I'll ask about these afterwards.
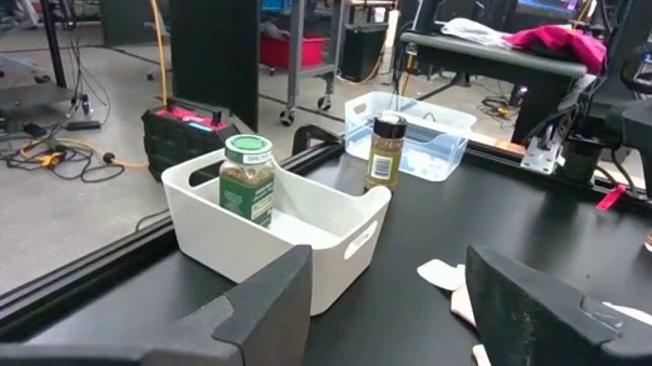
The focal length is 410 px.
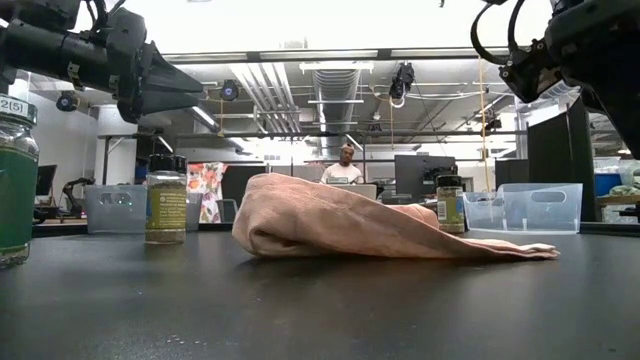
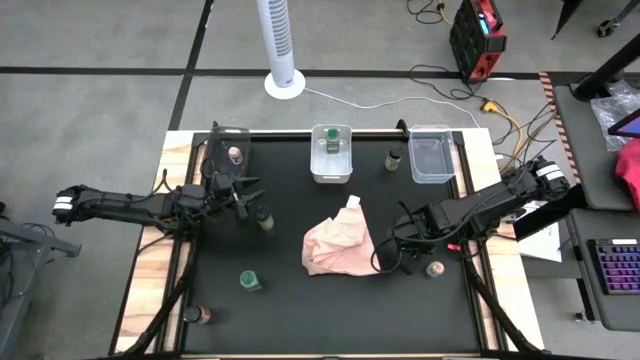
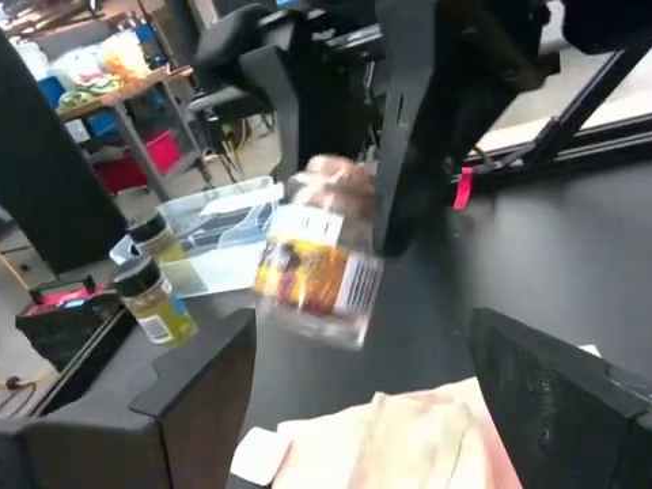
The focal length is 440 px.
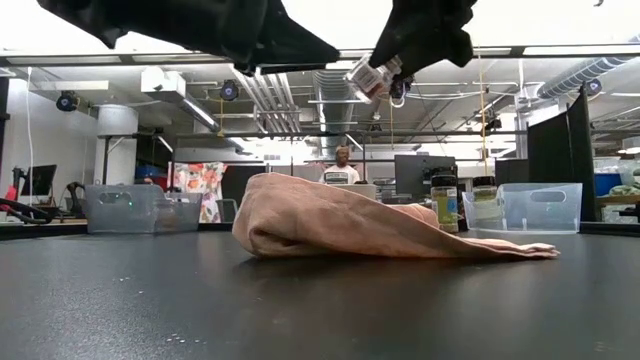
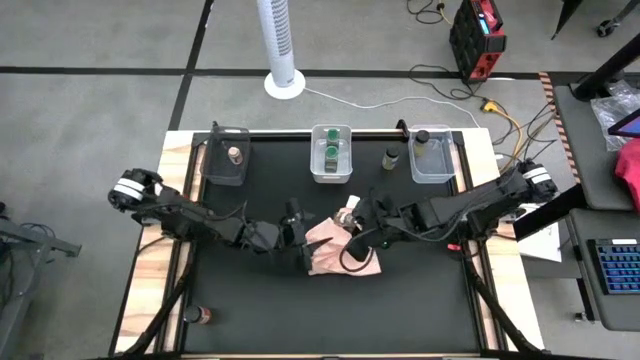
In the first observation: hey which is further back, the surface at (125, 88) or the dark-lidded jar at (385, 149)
surface at (125, 88)

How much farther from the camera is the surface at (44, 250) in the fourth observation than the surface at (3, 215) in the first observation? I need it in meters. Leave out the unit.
1.18

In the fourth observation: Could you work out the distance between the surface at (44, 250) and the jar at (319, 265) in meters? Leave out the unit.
3.53

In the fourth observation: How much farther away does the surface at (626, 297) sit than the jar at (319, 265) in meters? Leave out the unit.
0.19

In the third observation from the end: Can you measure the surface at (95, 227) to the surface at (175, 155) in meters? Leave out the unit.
0.79

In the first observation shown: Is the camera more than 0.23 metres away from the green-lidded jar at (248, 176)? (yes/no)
Yes.

